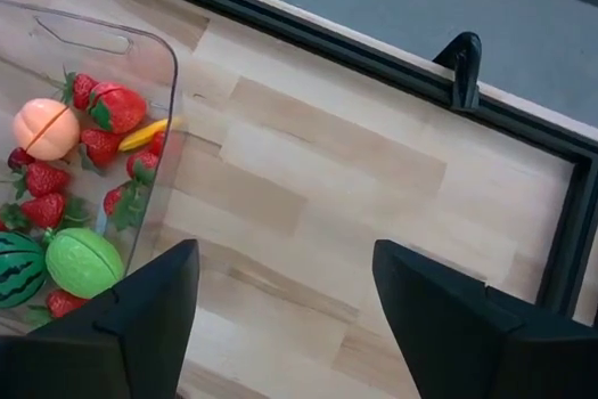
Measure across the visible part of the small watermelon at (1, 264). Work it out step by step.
Physical span ≈ 5.9 cm
Opposite edges: (1, 231), (1, 308)
Apparent span = 308 − 231 = 77 px
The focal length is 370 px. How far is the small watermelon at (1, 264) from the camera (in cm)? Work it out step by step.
Depth = focal length × physical span / apparent span = 370 × 5.9 / 77 = 28.4 cm
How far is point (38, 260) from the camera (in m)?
0.30
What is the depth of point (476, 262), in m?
0.35
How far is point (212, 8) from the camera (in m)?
0.39
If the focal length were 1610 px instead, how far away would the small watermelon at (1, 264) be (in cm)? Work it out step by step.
Depth = focal length × physical span / apparent span = 1610 × 5.9 / 77 = 123.4 cm
